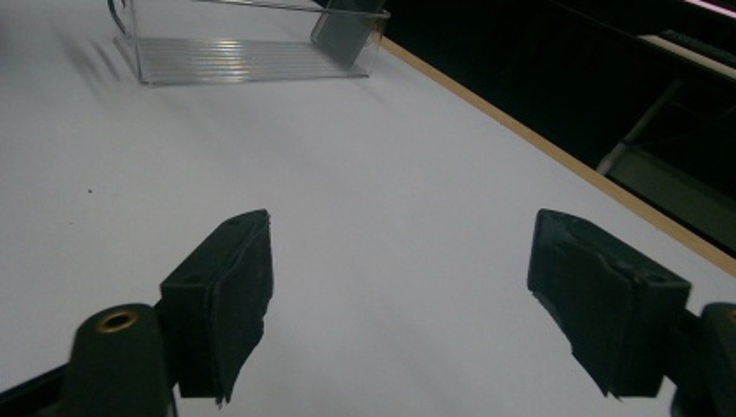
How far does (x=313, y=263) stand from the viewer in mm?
223

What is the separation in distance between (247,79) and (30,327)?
0.272 meters

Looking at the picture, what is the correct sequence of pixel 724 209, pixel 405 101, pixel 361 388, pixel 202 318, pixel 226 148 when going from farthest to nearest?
pixel 724 209 → pixel 405 101 → pixel 226 148 → pixel 361 388 → pixel 202 318

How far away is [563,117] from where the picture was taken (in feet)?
5.435

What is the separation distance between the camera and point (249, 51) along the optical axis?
399 mm

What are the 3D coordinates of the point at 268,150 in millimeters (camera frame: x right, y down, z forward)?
(-77, -45, 293)

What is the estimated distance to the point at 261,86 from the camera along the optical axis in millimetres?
365

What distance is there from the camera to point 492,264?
265 mm

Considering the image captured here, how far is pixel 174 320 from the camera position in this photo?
6.4 cm

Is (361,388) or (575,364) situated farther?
(575,364)

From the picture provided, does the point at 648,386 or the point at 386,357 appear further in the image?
the point at 386,357

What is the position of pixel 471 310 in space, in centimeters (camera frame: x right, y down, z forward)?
(6.3, 6.2, 22.9)

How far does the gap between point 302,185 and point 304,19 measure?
0.694ft

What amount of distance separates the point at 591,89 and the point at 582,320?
5.847ft

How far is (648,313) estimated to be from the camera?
6.5 centimetres

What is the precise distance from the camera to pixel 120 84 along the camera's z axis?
0.302 metres

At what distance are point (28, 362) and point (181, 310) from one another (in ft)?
0.456
